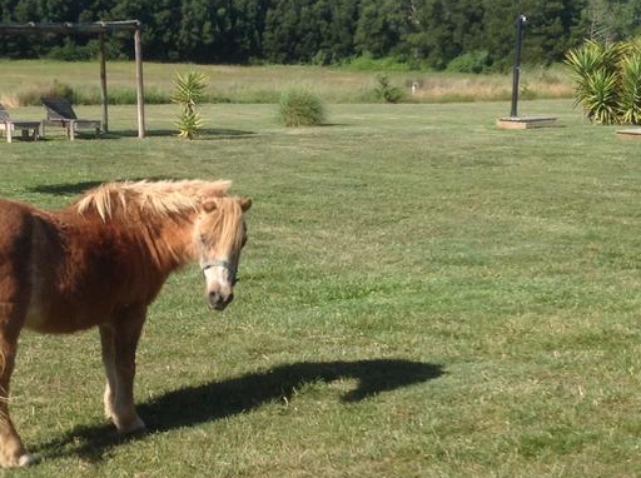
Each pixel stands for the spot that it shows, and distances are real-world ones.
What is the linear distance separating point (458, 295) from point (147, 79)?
185 ft

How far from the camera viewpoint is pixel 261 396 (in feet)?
21.7

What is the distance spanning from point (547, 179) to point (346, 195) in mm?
4149

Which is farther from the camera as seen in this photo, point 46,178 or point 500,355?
point 46,178

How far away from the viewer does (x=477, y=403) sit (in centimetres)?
645

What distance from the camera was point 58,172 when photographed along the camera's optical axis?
63.6 ft

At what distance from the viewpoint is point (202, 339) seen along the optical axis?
8053 mm

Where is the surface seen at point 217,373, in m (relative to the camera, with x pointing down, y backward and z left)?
(0.96, -7.17, 0.73)

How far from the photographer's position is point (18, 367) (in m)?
7.26

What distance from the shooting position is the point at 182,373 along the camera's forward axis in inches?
282

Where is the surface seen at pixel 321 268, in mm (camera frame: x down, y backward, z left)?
(316, -10908, 0)

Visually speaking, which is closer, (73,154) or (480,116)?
(73,154)

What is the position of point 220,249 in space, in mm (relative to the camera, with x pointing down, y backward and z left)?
(60, -5657, 558)

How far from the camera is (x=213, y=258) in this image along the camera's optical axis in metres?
5.67

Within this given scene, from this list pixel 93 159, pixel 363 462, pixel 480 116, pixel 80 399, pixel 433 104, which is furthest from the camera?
pixel 433 104

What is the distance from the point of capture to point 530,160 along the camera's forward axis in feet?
70.7

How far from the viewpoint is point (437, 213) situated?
14.7 meters

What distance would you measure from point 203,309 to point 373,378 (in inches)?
99.3

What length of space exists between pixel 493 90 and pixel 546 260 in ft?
132

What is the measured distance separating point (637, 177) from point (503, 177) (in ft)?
7.38

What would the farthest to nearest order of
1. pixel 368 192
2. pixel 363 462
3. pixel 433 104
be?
pixel 433 104 → pixel 368 192 → pixel 363 462

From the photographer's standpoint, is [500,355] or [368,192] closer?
[500,355]

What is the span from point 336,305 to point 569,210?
261 inches
